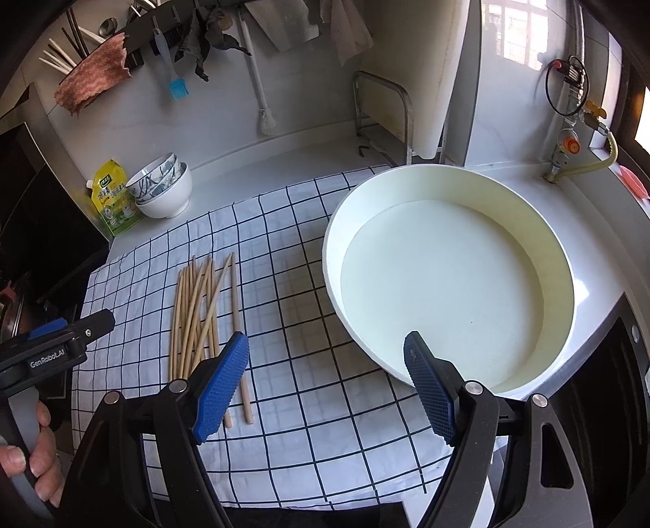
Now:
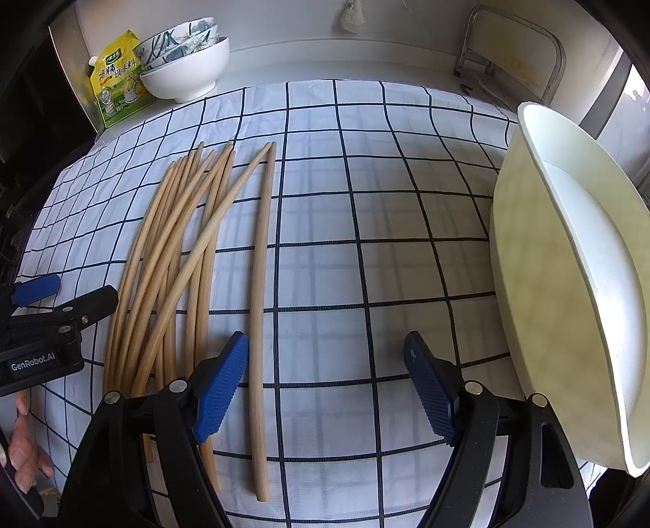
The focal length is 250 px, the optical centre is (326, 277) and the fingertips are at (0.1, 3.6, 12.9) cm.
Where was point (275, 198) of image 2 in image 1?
[239, 286]
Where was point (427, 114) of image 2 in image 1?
[319, 201]
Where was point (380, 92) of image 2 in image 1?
[286, 198]
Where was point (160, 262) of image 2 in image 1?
[191, 327]
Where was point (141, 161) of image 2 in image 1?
[159, 270]
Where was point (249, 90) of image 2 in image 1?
[212, 214]
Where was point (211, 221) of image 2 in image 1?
[211, 303]
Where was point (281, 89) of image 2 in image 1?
[230, 211]
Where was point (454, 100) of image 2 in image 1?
[336, 183]
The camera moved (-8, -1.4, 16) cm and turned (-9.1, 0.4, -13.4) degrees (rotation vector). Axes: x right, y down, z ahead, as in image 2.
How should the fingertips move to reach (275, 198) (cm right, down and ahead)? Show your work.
Same point in image 1: (239, 286)
Lens distortion: too large to triangulate
Depth by eye ≈ 15.8 cm
Right of the camera ≈ -3.4 cm
Down from the camera ≈ -5.2 cm
From the fingertips = (right, down, depth) − fingertips = (-3.4, -5.2, 15.8) − (0.1, 3.6, 12.9) = (-3.5, -8.8, 2.9) cm
Is that point where the fingertips would close? no
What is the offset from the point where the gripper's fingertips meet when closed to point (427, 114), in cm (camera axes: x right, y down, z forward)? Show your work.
Same point in image 1: (319, 201)
Lens distortion: too large to triangulate
Depth by eye ≈ 19.4 cm
Right of the camera ≈ 10.1 cm
Down from the camera ≈ -16.1 cm
From the fingertips = (right, down, depth) − fingertips = (10.1, -16.1, 19.4) − (0.1, 3.6, 12.9) = (10.0, -19.7, 6.5) cm
Is that point where the fingertips would close? no
